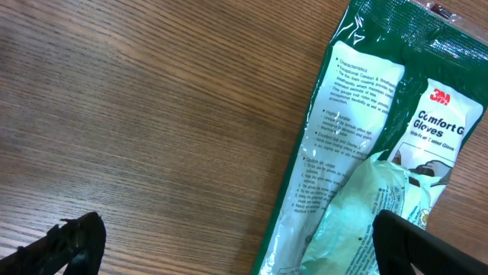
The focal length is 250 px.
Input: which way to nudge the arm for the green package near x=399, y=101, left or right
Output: With respect to the fingers, the green package near x=399, y=101 is located on the right.
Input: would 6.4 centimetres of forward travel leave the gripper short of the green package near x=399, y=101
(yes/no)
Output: yes
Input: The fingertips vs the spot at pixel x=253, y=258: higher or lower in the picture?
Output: The fingertips are higher in the picture.
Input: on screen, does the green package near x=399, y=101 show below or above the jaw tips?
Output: In the picture, the green package near x=399, y=101 is above the jaw tips.
